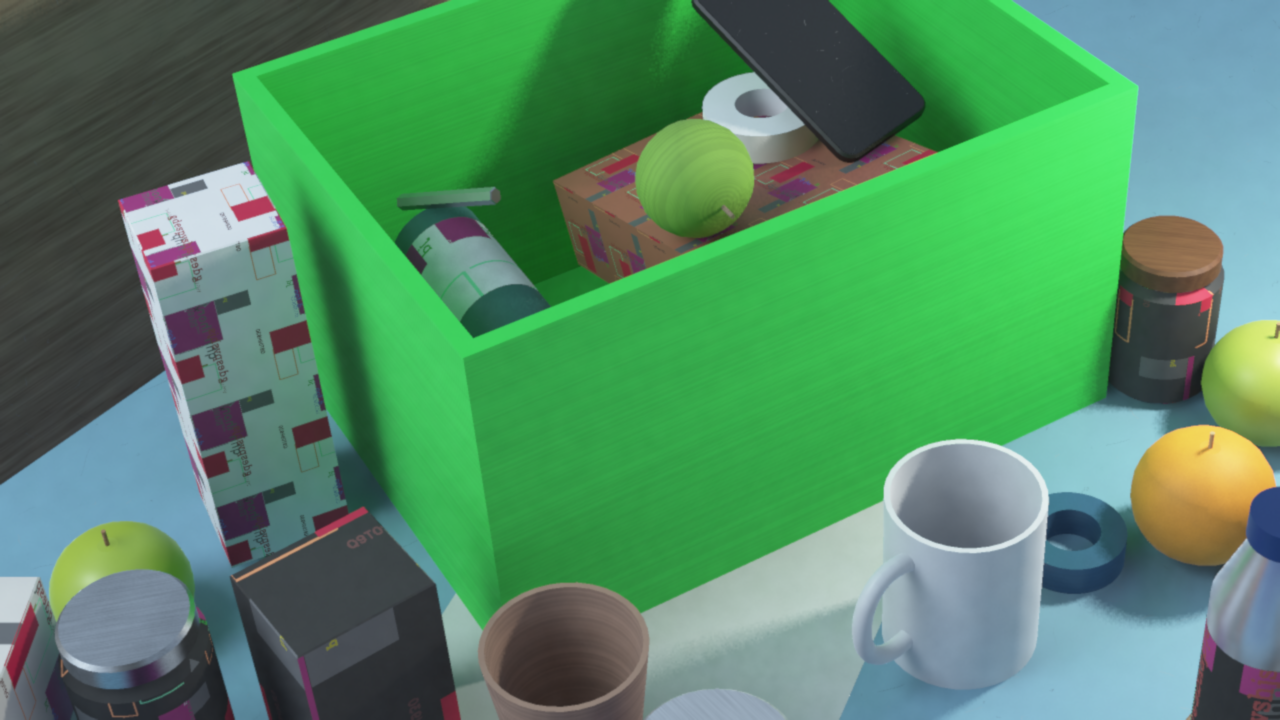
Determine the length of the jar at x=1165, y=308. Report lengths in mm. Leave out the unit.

111

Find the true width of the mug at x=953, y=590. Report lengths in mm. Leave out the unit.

82

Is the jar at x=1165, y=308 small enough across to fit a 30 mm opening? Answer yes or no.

no

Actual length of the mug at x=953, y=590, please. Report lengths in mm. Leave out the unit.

128

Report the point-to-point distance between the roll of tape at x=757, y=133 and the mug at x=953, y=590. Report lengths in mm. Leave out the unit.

310

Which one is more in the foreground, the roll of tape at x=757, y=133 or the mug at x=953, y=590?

mug

